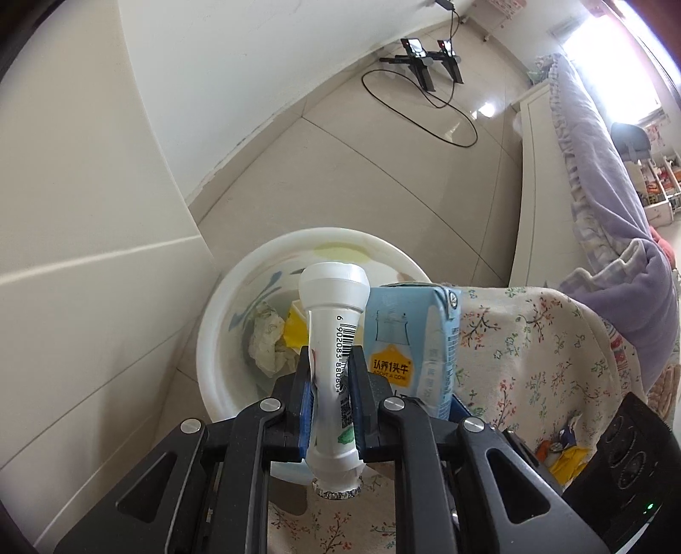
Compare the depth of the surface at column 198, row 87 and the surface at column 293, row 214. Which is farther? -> the surface at column 293, row 214
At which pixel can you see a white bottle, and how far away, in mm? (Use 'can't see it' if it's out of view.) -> column 334, row 323, 107 mm
